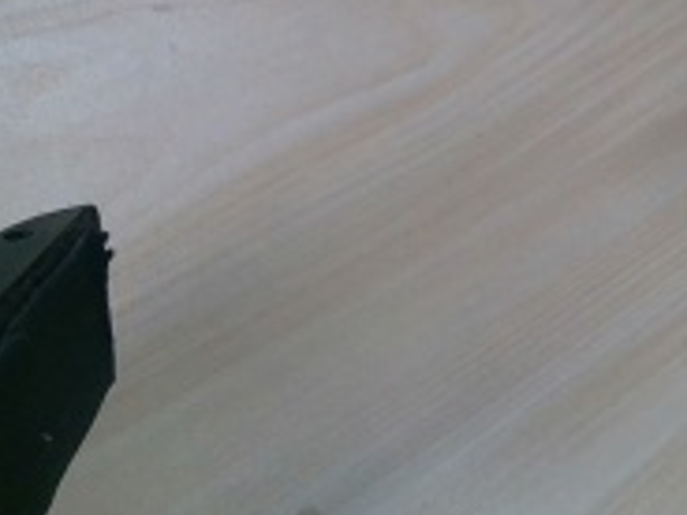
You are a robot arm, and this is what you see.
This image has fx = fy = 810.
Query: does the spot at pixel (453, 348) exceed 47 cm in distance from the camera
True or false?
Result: false
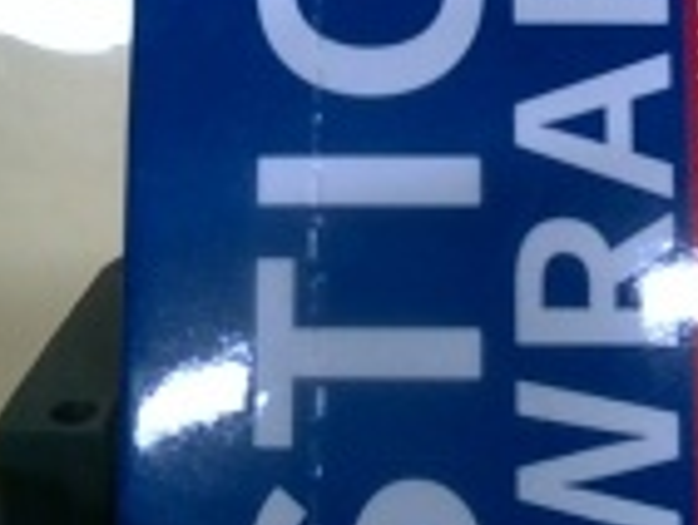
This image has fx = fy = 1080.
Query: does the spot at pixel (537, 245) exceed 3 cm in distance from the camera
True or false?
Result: true
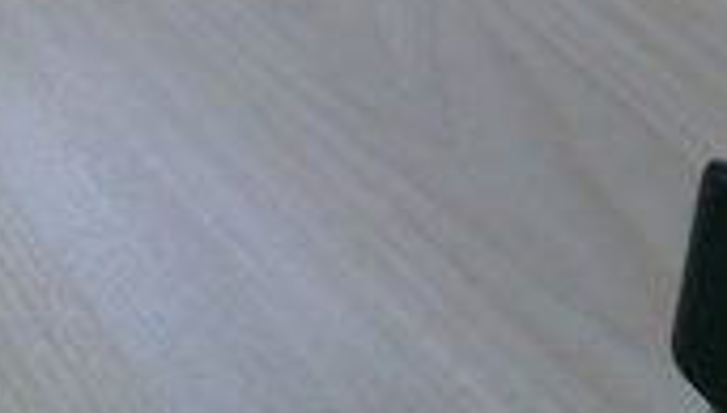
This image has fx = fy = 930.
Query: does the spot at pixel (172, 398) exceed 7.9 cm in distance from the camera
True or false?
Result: true
